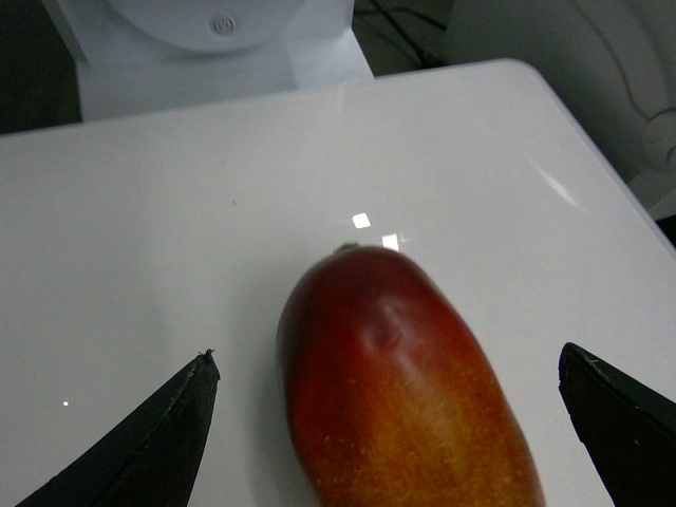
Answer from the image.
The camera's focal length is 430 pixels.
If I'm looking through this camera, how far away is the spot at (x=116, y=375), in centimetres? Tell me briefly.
About 15.4 centimetres from the camera.

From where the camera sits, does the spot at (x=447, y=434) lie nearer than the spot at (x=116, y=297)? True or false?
True.

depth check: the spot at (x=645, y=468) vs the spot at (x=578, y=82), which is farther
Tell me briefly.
Probably the spot at (x=578, y=82).

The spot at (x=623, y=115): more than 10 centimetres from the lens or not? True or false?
True.

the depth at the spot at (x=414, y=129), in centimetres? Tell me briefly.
22.6 centimetres.

